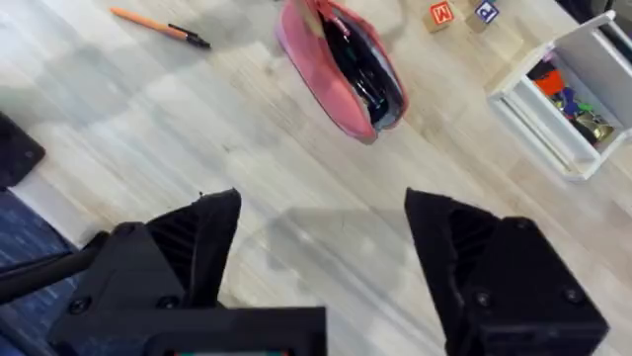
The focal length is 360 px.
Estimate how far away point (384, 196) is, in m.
0.544
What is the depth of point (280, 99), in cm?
53.6
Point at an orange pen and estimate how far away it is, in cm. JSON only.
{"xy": [159, 27], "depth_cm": 51.5}
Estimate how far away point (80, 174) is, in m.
0.506
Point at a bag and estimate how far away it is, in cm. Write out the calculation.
Location: (336, 83)
Edges: (307, 86), (378, 39)
Span in the image = √((378 − 307)² + (86 − 39)²) = 85 px
Real span ≈ 12.0 cm
Depth = focal length × real span / span in the image = 360 × 12.0 / 85 = 50.8 cm
